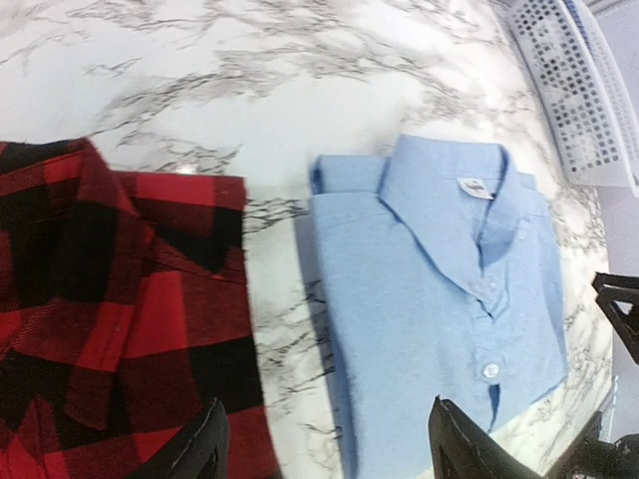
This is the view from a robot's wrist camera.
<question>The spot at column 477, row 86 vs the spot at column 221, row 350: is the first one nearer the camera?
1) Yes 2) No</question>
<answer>2) No</answer>
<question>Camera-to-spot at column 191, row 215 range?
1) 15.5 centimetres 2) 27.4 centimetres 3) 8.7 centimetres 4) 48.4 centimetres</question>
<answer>1) 15.5 centimetres</answer>
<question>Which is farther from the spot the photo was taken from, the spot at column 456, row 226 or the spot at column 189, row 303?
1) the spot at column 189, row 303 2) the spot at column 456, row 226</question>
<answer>2) the spot at column 456, row 226</answer>
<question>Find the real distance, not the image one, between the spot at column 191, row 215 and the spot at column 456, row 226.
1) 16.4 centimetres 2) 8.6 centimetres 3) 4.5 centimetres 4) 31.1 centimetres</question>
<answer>1) 16.4 centimetres</answer>
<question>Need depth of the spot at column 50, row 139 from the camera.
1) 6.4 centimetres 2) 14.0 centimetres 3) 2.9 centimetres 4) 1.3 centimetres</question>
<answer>2) 14.0 centimetres</answer>
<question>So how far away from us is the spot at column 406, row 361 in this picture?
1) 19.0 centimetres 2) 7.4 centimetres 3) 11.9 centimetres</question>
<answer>1) 19.0 centimetres</answer>
